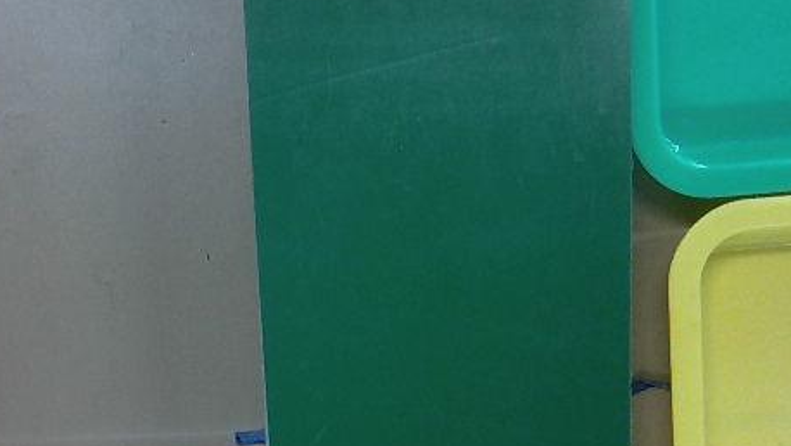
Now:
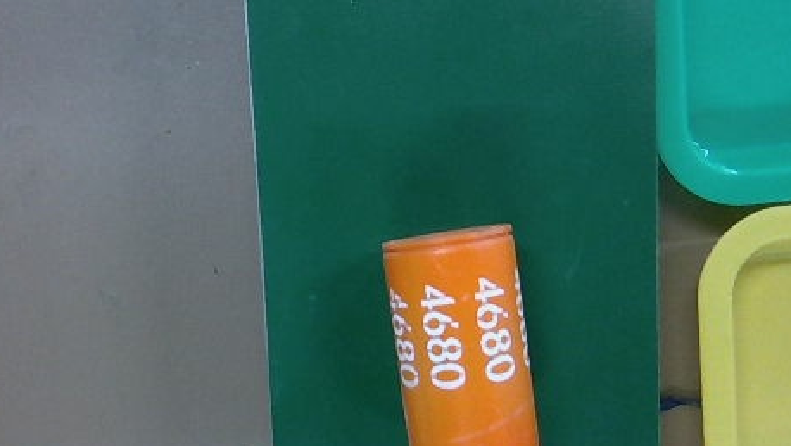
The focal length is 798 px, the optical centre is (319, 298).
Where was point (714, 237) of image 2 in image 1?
[683, 228]
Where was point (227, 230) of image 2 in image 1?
[220, 218]
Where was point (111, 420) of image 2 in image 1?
[105, 402]
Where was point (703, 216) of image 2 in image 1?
[674, 208]
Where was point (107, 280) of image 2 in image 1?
[103, 266]
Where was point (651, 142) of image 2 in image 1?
[627, 137]
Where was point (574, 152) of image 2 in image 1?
[555, 146]
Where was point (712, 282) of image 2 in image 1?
[681, 272]
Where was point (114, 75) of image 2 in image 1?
[111, 66]
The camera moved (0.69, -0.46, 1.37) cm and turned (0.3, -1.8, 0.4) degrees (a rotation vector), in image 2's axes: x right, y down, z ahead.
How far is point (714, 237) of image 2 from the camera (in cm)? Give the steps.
Same point in image 1: (683, 228)
Lens distortion: small
With the camera's turn undone = (683, 228) rotated by (-0.3, 1.8, -0.4) degrees = (713, 229)
Parallax in y = 229 - 237 = -8 px, too small to triangulate
Depth by eye: about 36.5 cm
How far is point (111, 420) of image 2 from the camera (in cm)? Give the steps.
Same point in image 1: (105, 402)
Lens distortion: small
With the camera's turn undone = (105, 402) rotated by (-0.3, 1.8, -0.4) degrees = (132, 407)
Parallax in x = 132 - 111 = 21 px
Pixels from centre = 132 - 319 = -187 px
Depth = (focal length * move right - pixels from centre * move ahead) / parallax = (798 * 0.69 - (-187) * 1.37) / 21 = (550.62 - (-256.19)) / 21 = 806.81 / 21 = 38.4 cm
